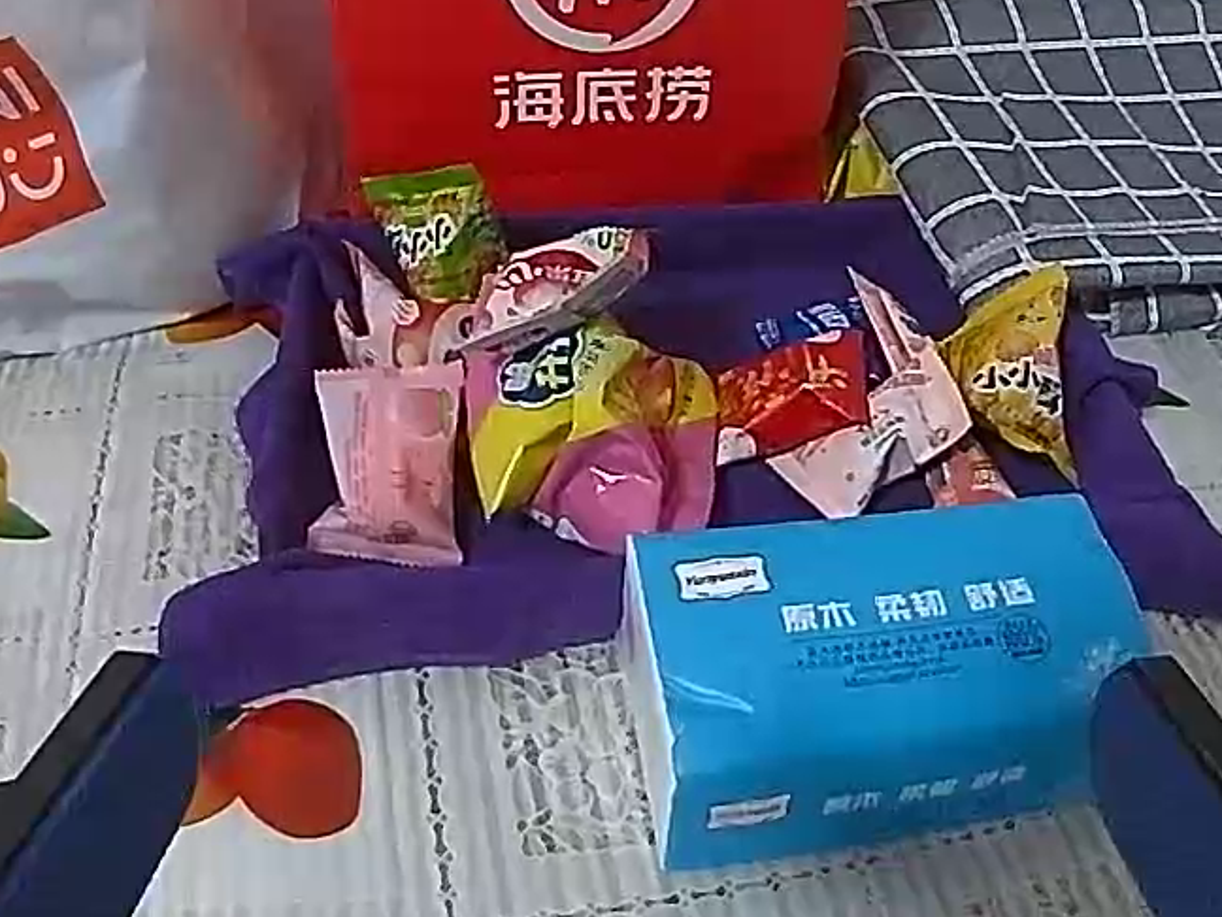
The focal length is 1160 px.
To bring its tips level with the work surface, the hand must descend 0.211 m.
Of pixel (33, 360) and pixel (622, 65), pixel (622, 65) is higher.
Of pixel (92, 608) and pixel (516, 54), pixel (516, 54) is higher.
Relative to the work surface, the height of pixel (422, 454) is 0.036 m.
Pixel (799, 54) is 0.106 m above the work surface.
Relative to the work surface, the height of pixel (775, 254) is 0.017 m.
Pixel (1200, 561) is 0.018 m above the work surface.
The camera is 0.320 m above the work surface.
